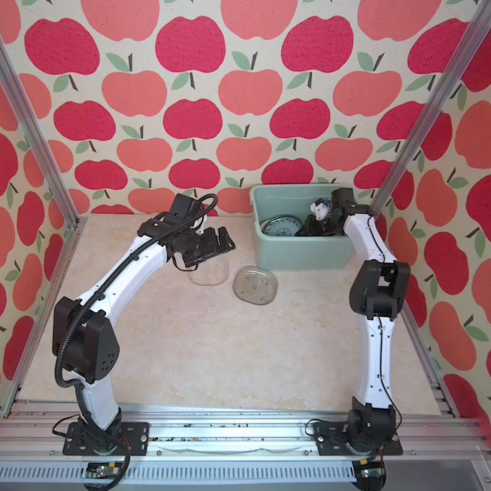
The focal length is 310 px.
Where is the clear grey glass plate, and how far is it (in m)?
(253, 284), 1.047 m
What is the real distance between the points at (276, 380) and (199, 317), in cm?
28.2
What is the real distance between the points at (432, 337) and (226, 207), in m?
0.80
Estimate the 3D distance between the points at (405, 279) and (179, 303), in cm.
62.3
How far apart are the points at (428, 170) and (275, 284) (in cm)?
58.5
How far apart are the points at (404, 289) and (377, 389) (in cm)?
22.2
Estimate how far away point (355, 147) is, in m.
1.03
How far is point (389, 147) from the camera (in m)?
1.03
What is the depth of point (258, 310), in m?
0.98
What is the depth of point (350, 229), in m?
0.79
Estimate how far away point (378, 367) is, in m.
0.67
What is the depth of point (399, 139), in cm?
101.0
